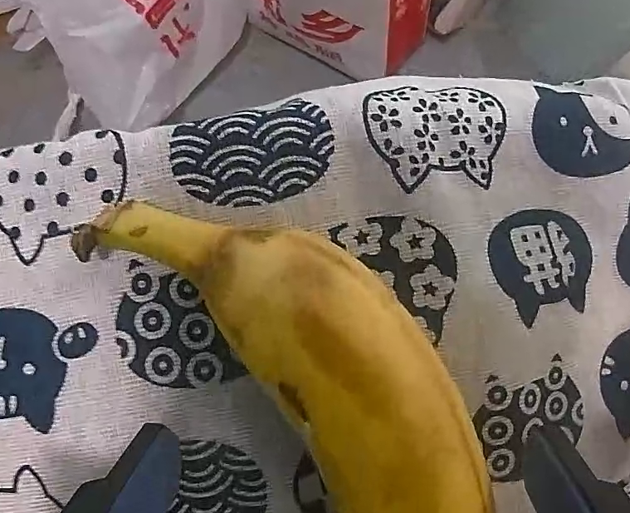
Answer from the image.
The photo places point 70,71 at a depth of 0.469 meters.
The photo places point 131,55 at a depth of 0.451 meters.
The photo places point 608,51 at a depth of 0.557 meters.
